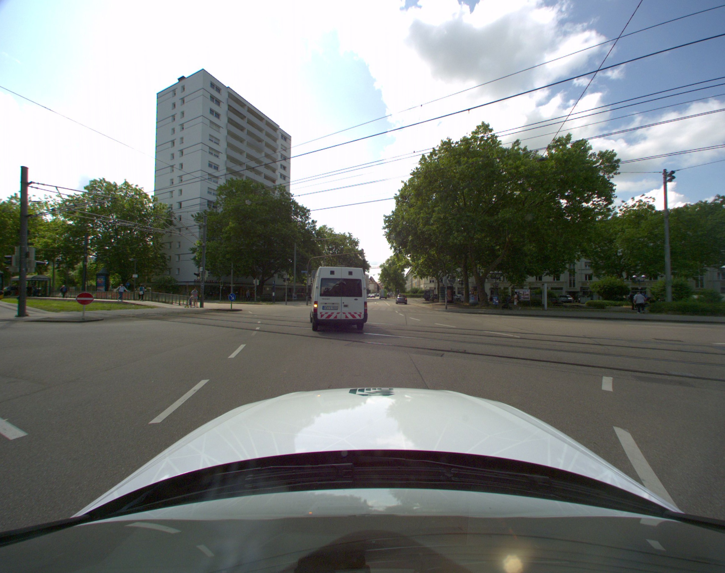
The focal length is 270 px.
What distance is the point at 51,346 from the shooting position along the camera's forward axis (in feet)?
24.7

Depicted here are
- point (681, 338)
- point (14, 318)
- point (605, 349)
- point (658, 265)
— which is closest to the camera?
point (605, 349)

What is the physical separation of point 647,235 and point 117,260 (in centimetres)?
8592

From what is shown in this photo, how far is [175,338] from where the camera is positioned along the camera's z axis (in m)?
8.55

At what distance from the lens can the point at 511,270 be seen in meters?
34.0

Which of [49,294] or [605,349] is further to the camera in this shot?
[49,294]

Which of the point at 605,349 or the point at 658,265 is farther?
the point at 658,265

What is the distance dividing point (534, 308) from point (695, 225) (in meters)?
36.8

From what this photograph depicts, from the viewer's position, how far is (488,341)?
797cm

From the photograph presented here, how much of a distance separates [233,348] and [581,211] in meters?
27.4

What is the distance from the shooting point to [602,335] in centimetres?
926

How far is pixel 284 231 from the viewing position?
4294cm

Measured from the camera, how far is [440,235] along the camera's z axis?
2489 centimetres

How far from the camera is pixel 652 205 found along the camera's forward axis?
42.5 m

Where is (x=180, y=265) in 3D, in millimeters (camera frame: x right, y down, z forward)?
(-38480, -3830, 55889)

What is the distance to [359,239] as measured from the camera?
251 feet

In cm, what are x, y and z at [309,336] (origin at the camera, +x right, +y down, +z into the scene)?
(-185, 163, 865)

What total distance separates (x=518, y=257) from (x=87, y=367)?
41.0 m

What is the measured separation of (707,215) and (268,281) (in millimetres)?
82744

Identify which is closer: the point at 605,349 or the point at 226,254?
the point at 605,349

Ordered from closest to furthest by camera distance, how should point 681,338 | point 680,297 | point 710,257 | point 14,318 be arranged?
point 681,338, point 14,318, point 680,297, point 710,257

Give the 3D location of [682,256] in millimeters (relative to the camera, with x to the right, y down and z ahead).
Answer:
(53675, -4735, 46174)

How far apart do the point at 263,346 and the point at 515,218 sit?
2373 centimetres
